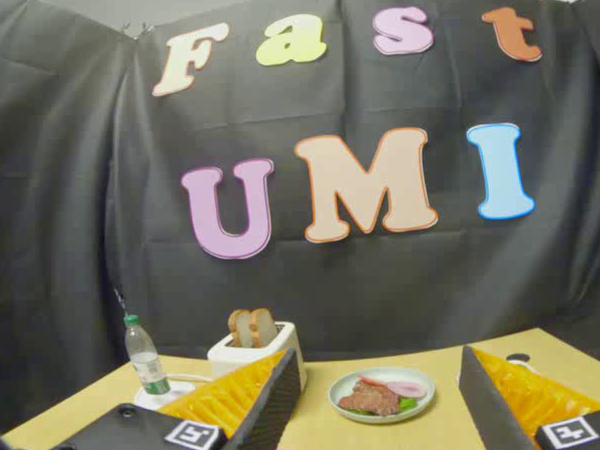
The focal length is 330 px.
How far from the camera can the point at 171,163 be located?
3.207ft

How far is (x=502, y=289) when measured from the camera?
2.414 feet

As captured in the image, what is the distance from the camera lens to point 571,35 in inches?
25.10

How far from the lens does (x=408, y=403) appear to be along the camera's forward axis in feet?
1.547

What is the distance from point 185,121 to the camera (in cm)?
97.6

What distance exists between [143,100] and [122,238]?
0.539m

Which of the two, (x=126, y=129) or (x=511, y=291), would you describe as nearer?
(x=511, y=291)

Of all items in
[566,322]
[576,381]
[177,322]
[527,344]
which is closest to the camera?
[576,381]

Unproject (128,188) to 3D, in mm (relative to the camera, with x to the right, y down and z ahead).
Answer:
(-594, -134, 1004)

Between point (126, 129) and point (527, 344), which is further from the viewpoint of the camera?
point (126, 129)

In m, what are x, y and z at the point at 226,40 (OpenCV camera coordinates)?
(-0.306, -0.722, 0.965)

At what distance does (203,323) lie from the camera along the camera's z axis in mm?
938

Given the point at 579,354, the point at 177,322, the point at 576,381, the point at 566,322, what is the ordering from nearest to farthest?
1. the point at 576,381
2. the point at 579,354
3. the point at 566,322
4. the point at 177,322

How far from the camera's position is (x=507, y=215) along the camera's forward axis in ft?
2.473

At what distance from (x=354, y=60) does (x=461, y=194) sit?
0.558 metres

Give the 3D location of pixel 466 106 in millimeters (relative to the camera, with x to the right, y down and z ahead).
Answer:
(449, -392, 784)

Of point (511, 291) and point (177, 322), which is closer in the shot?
point (511, 291)

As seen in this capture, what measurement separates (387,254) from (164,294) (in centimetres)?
69.9

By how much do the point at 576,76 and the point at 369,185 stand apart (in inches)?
31.65

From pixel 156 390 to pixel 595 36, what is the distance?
1.694 m

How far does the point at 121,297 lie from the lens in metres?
0.982

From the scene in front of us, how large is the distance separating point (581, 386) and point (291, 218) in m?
0.828

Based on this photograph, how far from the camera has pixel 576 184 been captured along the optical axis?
2.164 ft
